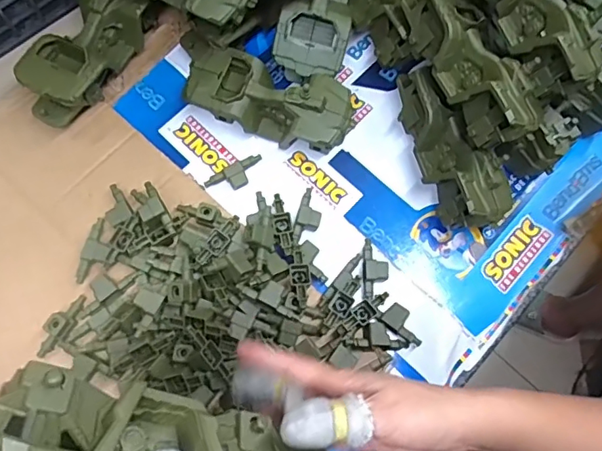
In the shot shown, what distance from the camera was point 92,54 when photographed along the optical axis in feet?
1.745

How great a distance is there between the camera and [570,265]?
1.286 meters

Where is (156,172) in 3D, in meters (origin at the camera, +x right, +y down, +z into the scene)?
(-0.159, -0.058, 0.570)

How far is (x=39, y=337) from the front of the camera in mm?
523

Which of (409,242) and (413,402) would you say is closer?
(413,402)

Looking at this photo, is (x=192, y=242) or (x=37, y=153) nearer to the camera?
(x=192, y=242)

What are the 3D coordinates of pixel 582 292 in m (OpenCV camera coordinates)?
(0.612, 0.146, 1.124)

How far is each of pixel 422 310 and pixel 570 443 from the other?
24.0 cm

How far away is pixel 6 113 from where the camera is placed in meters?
0.562

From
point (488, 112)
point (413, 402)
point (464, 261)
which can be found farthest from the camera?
point (464, 261)

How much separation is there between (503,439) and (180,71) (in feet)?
1.653

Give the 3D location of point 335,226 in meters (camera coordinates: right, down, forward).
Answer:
(0.037, 0.001, 0.564)

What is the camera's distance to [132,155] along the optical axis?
0.575m

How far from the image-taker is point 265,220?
20.83 inches

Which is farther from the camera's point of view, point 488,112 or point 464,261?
point 464,261

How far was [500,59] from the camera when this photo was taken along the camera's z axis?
48.7 centimetres

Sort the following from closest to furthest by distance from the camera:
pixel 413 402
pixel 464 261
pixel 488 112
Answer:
pixel 413 402 < pixel 488 112 < pixel 464 261

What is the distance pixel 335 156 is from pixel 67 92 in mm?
285

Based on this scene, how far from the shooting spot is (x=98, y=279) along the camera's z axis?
0.522 m

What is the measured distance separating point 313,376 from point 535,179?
388 millimetres

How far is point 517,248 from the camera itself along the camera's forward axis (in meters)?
0.559

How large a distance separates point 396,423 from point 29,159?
0.480m

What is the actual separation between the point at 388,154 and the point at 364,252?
0.130 meters
